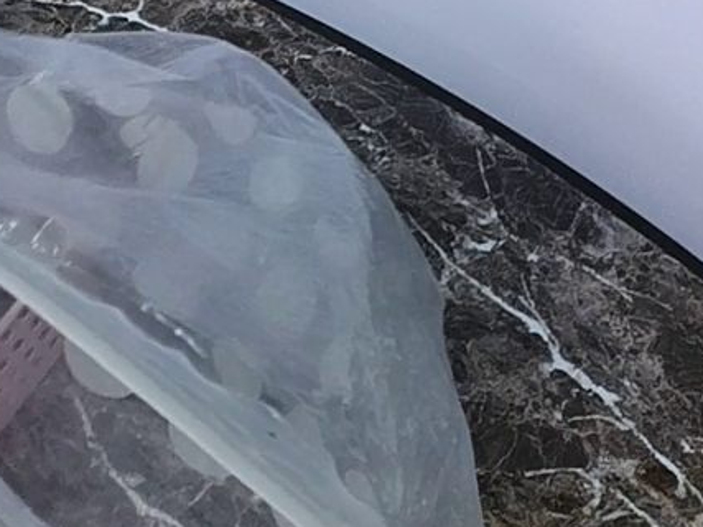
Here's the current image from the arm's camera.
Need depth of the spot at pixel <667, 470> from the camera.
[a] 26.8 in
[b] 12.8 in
[b] 12.8 in
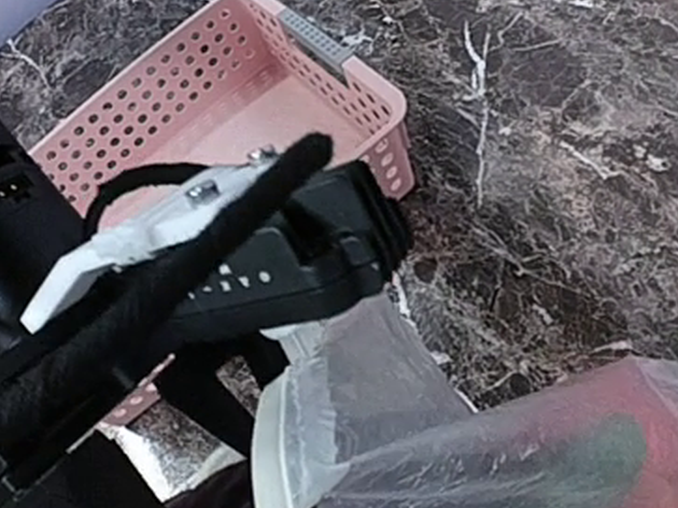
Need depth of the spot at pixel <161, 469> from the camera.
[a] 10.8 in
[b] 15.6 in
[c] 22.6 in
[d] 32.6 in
[b] 15.6 in
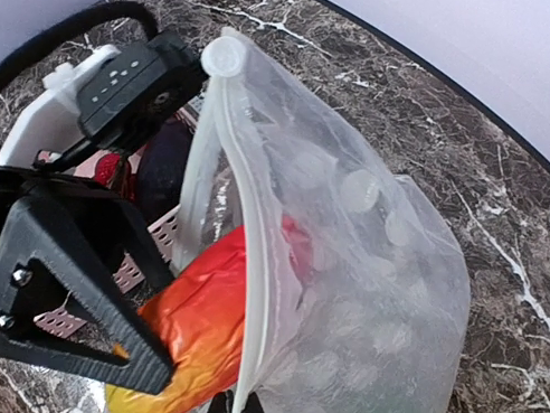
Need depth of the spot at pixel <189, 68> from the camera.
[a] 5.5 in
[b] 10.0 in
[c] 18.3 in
[a] 5.5 in
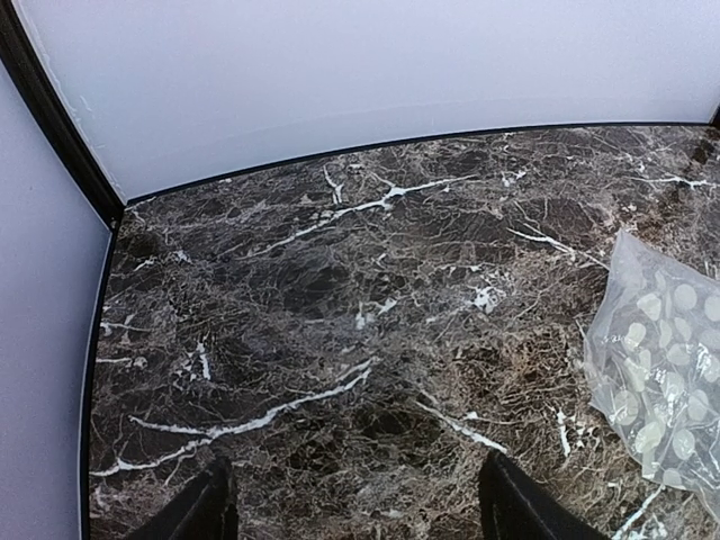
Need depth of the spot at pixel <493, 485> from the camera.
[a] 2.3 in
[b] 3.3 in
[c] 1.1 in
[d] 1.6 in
[b] 3.3 in
